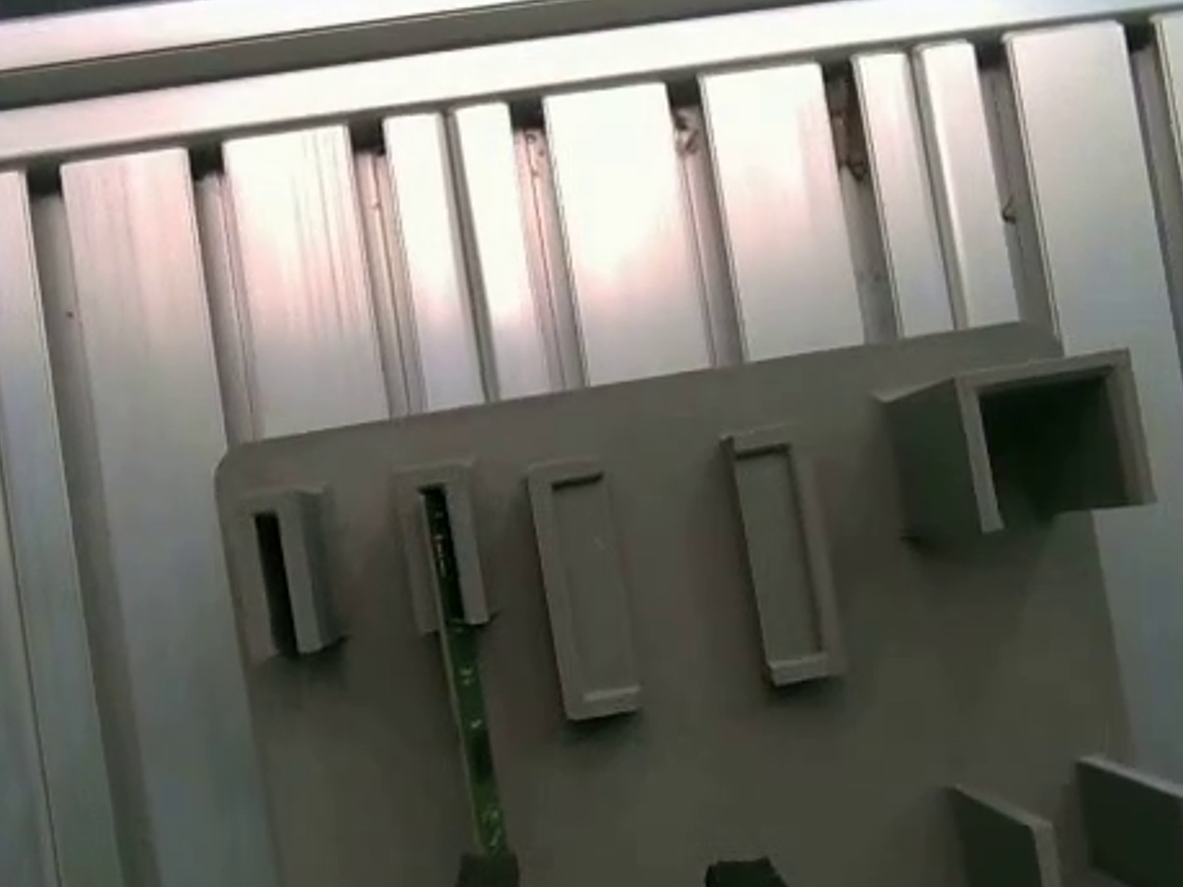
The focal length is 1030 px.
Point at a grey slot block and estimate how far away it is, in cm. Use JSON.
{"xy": [787, 545], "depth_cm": 23.4}
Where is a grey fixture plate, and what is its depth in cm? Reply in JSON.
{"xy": [952, 663], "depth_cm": 24.4}
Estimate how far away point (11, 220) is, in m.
0.248
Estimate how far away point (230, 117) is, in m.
0.250
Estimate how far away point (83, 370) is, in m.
0.250
